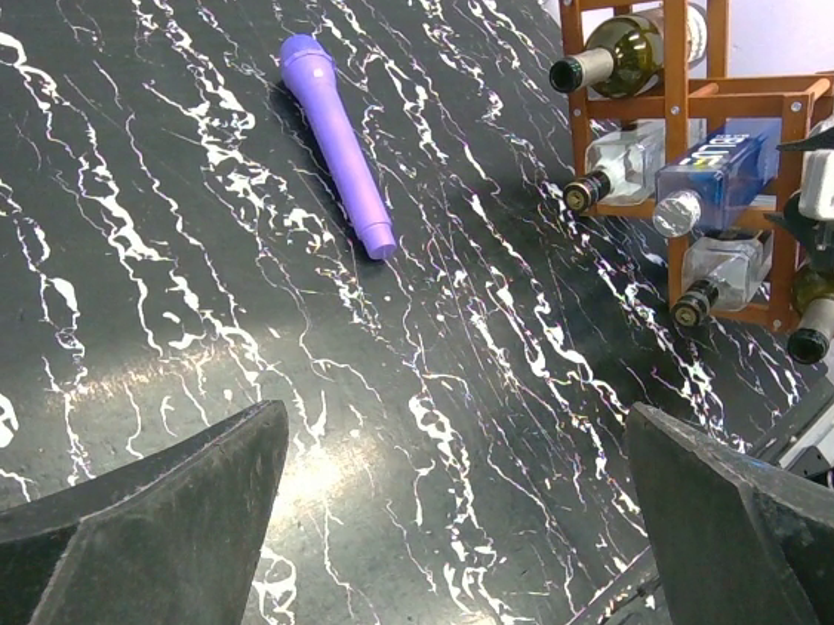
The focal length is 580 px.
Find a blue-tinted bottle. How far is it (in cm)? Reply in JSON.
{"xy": [708, 185], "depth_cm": 48.2}
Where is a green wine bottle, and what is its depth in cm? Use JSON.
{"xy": [619, 62], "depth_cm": 54.1}
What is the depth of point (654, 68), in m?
0.552
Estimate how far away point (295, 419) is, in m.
0.403
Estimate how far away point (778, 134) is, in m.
0.566
